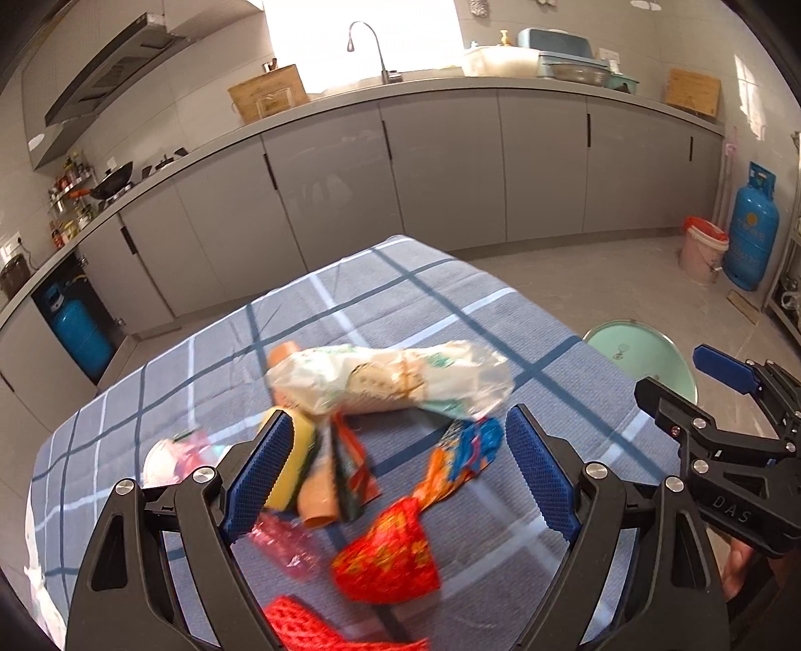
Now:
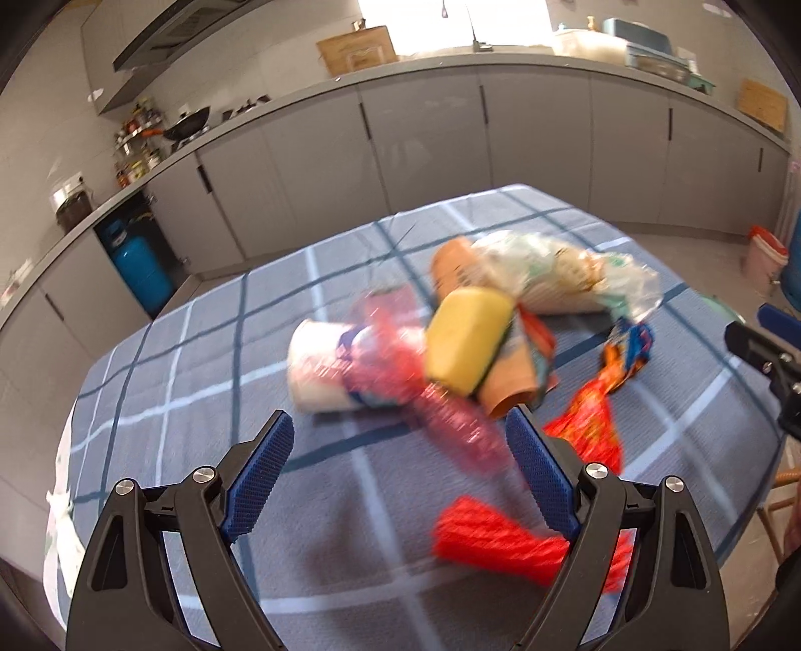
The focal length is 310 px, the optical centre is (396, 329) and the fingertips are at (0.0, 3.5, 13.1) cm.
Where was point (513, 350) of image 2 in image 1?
[317, 471]
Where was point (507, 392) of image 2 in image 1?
[308, 514]
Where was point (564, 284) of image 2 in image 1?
[372, 397]
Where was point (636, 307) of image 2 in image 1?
[471, 406]
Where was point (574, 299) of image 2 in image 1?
[397, 403]
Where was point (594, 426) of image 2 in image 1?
[388, 553]
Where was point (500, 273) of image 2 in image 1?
[298, 396]
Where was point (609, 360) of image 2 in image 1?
[431, 471]
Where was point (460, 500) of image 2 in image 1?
[277, 600]
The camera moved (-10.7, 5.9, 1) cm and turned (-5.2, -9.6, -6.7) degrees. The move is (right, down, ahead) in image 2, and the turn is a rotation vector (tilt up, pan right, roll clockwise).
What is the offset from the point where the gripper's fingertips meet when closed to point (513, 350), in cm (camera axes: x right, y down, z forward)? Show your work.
Same point in image 1: (317, 471)
Lens distortion: too large to triangulate
Depth by eye ≈ 19.2 cm
Right of the camera ≈ 7.6 cm
Down from the camera ≈ 1.4 cm
Offset = (right, down, depth) - fingertips = (7.6, 1.4, 19.2) - (0.0, 3.5, 13.1) = (7.6, -2.1, 6.1) cm
If I closed now, would that point be between the fingertips? no
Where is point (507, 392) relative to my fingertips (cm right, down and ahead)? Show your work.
Same point in image 1: (308, 514)
Lens distortion: too large to triangulate
Depth by eye ≈ 17.7 cm
Right of the camera ≈ 6.7 cm
Down from the camera ≈ 3.8 cm
Offset = (right, down, depth) - fingertips = (6.7, 3.8, 17.7) - (0.0, 3.5, 13.1) = (6.7, 0.3, 4.6) cm
If I closed now, would that point be between the fingertips? no
